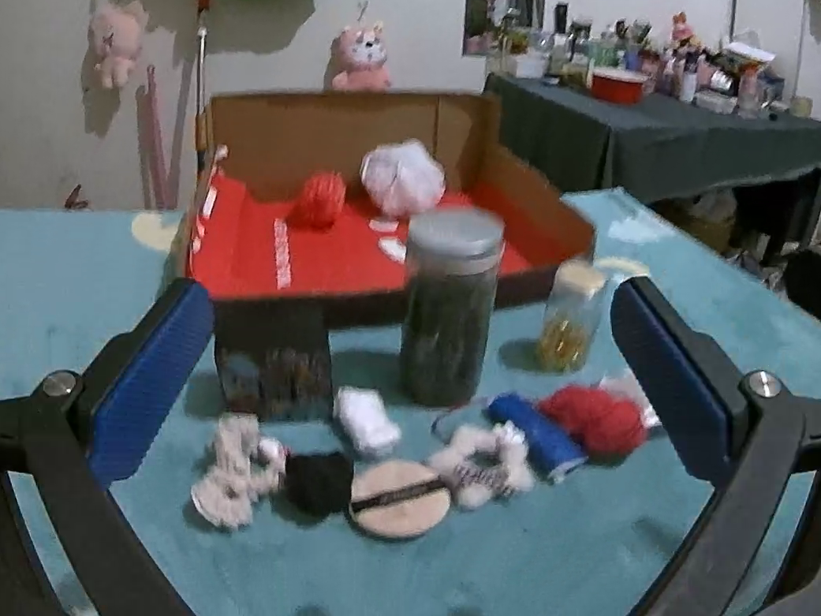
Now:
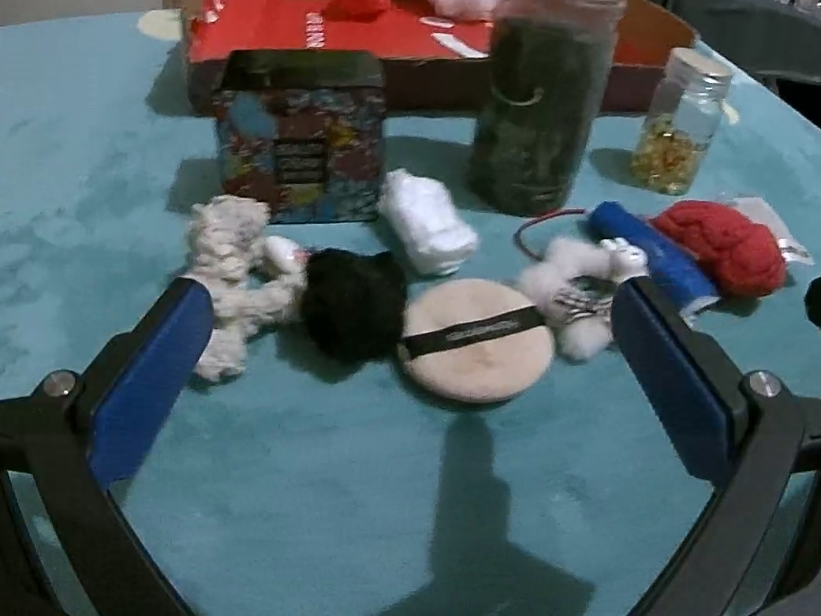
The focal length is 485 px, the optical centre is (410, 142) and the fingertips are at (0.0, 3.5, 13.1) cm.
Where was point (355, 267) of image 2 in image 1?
[317, 466]
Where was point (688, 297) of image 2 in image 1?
[558, 462]
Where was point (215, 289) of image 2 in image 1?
[230, 477]
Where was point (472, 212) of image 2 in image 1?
[399, 410]
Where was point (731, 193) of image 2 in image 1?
[609, 371]
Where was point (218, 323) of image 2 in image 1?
[234, 496]
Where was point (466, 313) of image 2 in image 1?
[392, 484]
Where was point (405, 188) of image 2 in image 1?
[350, 402]
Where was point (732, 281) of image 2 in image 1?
[596, 447]
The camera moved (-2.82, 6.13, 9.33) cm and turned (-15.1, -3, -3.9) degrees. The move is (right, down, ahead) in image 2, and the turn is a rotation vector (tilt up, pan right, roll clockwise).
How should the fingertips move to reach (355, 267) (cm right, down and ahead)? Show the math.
Same point in image 1: (317, 466)
Lens distortion: too large to triangulate
Estimated depth ~ 14.4 cm
Right of the camera = (x - centre x) * depth / focal length = (355 - 410) * 14.4 / 485 = -1.6 cm
Down from the camera = (y - centre y) * depth / focal length = (267 - 142) * 14.4 / 485 = 3.7 cm
From the fingertips = (right, down, depth) - fingertips = (-1.6, 3.7, 14.4) - (0.0, 3.5, 13.1) = (-1.6, 0.2, 1.3) cm
Between the fingers? maybe
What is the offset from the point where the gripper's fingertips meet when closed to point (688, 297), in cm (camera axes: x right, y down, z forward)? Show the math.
Same point in image 1: (558, 462)
Lens distortion: too large to triangulate
Estimated depth ~ 16.8 cm
Right of the camera ~ 11.4 cm
Down from the camera ~ 6.4 cm
From the fingertips = (right, down, depth) - fingertips = (11.4, 6.4, 16.8) - (0.0, 3.5, 13.1) = (11.4, 2.9, 3.7) cm
Between the fingers? no
